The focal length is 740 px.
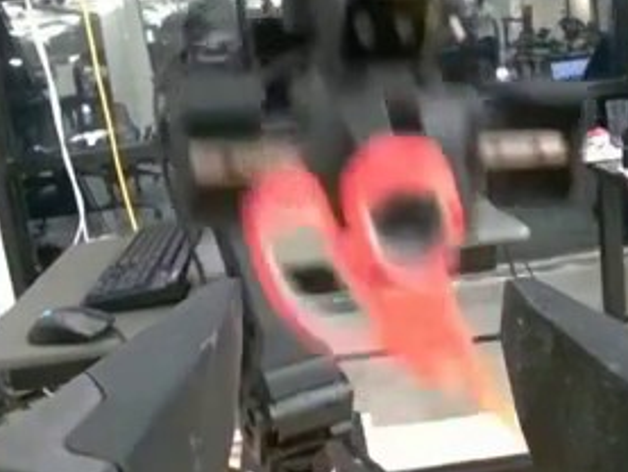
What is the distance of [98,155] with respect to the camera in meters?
3.546

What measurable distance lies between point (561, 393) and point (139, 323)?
982 mm

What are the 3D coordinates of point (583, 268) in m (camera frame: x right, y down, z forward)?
(1.268, 0.148, 3.475)

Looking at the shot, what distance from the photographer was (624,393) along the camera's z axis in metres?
0.074

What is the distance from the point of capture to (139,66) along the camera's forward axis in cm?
343.2

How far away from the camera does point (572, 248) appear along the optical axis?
11.535ft

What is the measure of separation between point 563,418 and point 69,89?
11.981 ft

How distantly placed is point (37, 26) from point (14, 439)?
145.11 inches

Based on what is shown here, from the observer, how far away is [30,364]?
957 millimetres

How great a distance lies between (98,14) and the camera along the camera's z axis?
3.361m

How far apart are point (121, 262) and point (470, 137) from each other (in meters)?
1.031

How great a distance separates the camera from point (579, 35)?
11.474ft

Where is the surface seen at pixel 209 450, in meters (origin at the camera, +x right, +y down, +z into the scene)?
(-0.012, 0.024, 0.086)

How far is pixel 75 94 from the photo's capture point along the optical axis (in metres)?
3.467

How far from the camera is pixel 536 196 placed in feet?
0.926

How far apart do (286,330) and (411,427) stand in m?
0.245

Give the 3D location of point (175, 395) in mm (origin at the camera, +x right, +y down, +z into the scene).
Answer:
(-13, 15, 71)

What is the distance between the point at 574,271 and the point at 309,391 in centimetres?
310.9
